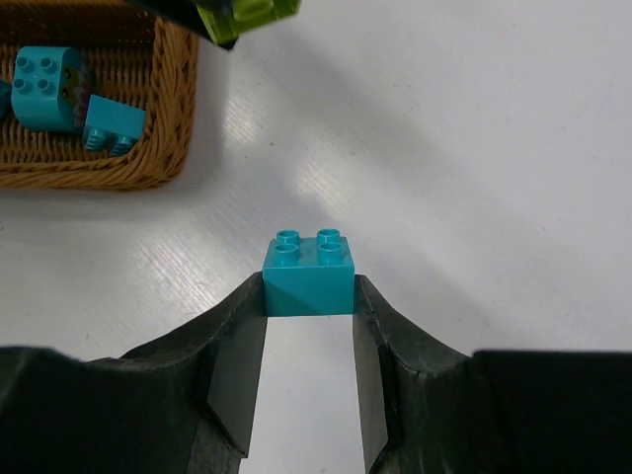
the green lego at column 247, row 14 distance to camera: 12.5 cm
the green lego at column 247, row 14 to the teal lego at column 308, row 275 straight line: 8.9 cm
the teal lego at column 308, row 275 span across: 3.2 cm
